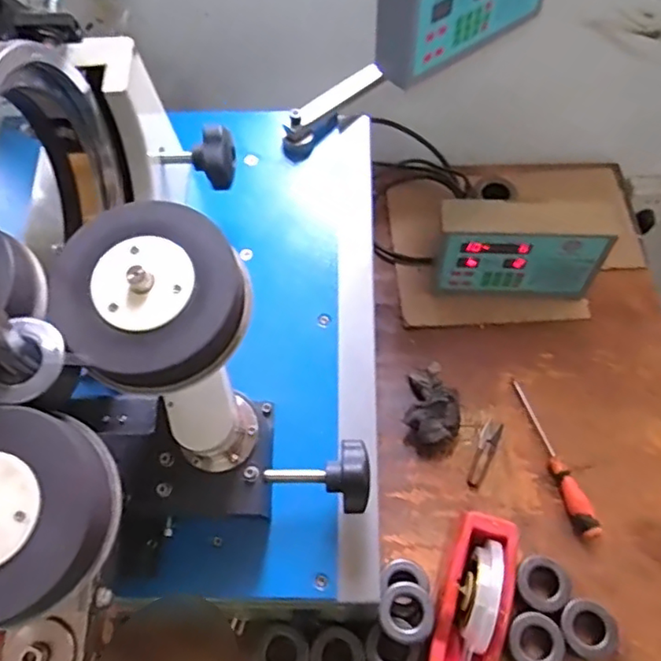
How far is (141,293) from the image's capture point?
16.49 inches

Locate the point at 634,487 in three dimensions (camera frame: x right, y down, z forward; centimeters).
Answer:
(39.4, 20.4, 77.8)

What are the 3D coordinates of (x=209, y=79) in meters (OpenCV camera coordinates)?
(-0.174, -0.363, 0.865)

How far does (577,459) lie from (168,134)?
64.8cm

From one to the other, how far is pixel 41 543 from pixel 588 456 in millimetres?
680

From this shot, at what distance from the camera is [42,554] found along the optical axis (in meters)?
0.363

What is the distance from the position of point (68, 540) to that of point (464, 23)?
644 millimetres

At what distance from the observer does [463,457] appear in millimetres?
801

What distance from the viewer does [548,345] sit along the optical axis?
2.847 ft

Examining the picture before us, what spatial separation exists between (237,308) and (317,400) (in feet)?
0.677

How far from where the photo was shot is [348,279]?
0.667 m

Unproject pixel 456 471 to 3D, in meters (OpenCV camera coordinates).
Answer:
(0.166, 0.187, 0.793)

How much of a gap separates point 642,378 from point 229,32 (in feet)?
2.431

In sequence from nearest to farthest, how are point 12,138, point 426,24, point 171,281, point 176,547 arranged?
point 171,281 → point 176,547 → point 426,24 → point 12,138

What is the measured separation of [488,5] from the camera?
67.5cm

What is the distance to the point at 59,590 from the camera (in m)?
0.380

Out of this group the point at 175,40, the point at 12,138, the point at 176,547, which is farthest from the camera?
the point at 175,40

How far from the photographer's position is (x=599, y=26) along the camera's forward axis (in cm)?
82.5

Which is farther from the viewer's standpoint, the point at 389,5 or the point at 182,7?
the point at 182,7

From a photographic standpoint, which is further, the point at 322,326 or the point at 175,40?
the point at 175,40

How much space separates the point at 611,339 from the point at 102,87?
28.37 inches

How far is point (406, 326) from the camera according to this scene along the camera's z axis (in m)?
0.891

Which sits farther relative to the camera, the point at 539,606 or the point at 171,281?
the point at 539,606
